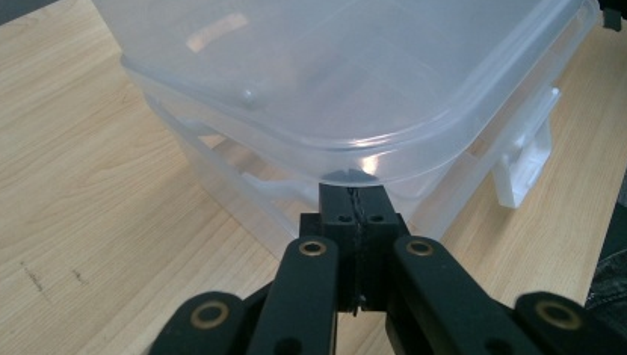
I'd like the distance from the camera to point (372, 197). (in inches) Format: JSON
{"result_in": 3.9}

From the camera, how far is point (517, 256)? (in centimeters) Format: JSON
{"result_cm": 25.5}

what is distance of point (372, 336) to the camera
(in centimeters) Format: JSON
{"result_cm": 22.3}

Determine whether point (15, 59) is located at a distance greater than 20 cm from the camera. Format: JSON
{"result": true}

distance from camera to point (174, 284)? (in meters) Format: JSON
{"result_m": 0.234}

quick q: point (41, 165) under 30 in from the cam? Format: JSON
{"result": true}

